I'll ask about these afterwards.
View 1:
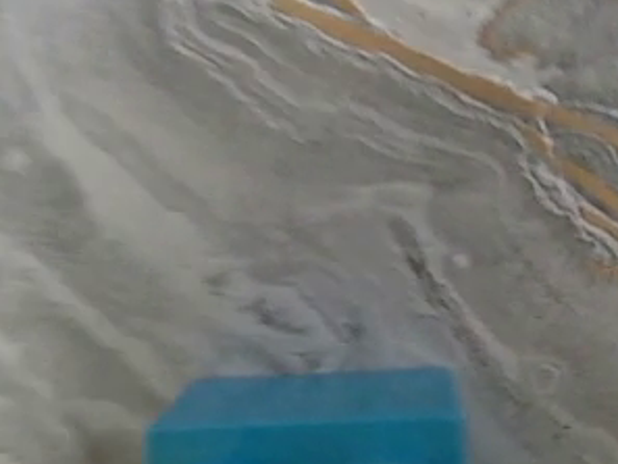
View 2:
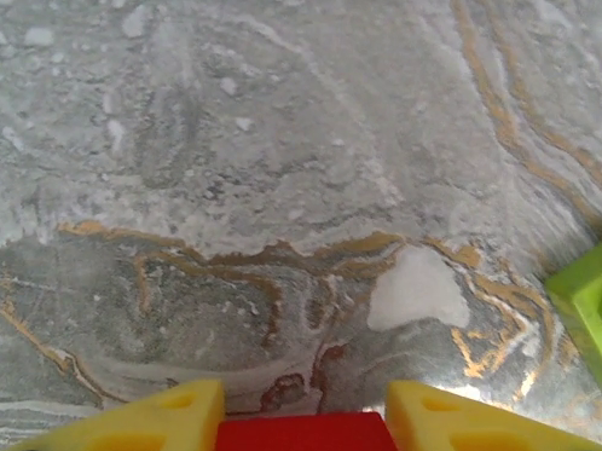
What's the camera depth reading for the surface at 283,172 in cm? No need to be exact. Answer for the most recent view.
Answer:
9 cm
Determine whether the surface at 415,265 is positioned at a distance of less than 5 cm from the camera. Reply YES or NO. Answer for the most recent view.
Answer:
NO
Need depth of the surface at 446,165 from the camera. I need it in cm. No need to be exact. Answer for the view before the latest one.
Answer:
9 cm
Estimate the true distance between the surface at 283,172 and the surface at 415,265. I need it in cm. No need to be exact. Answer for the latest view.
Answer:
3 cm
